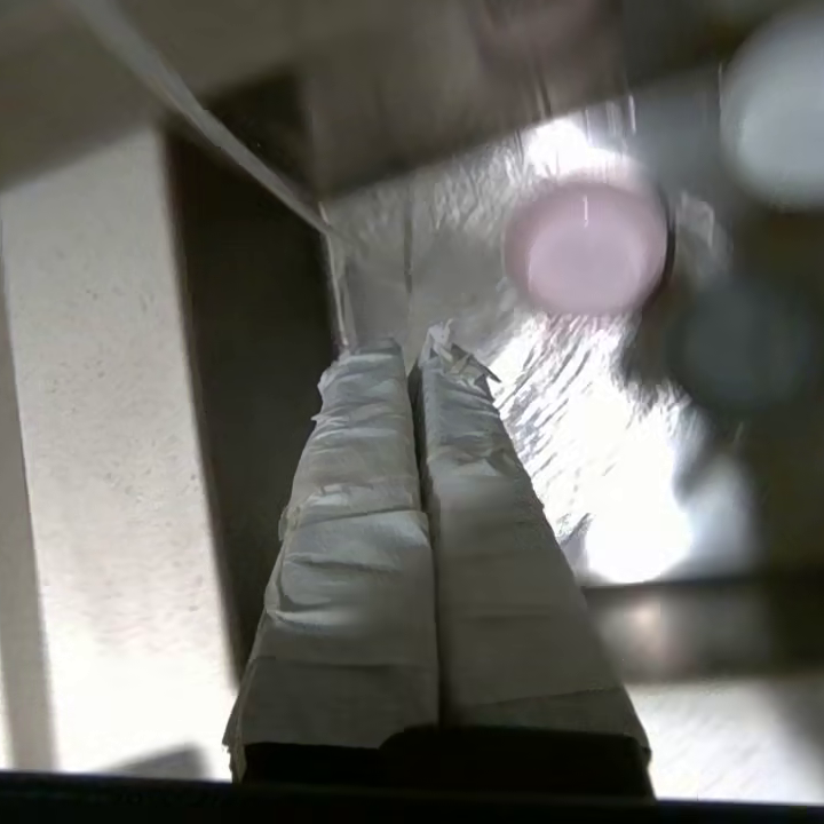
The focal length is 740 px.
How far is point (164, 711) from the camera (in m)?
0.48
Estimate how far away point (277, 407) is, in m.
0.57
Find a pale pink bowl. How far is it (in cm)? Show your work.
Location: (587, 232)
Edges: (504, 247), (666, 247)
Apparent size = 666 − 504 = 162 px
Real size ≈ 12.1 cm
Depth = focal length × real size ÷ apparent size = 740 × 12.1 ÷ 162 = 55.3 cm
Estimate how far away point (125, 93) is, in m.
0.50
